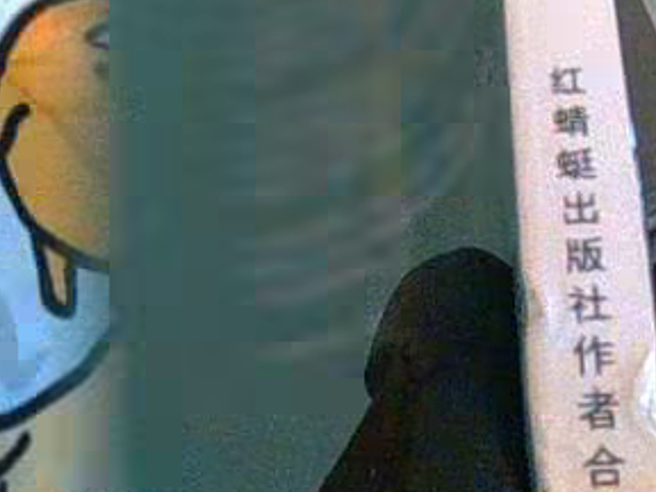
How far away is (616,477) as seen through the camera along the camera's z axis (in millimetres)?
60

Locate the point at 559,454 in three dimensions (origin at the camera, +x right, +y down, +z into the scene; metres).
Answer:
(0.015, 0.014, 0.061)

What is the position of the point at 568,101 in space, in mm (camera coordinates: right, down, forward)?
(18, -11, 70)

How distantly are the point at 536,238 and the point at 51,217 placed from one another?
0.31 metres

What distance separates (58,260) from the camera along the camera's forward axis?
13.88 inches

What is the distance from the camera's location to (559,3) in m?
0.07

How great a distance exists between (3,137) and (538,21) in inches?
12.25

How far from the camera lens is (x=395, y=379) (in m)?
0.07

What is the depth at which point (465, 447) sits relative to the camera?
63 millimetres

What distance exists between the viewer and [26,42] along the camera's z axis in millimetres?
375

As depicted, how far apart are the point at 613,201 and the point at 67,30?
35.4cm

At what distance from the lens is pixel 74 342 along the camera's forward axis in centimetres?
34.9

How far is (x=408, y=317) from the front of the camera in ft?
0.25

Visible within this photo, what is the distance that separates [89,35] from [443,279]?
342 millimetres

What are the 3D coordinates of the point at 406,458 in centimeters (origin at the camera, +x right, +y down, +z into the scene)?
(0.5, 1.5, 6.4)

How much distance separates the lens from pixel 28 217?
349 millimetres
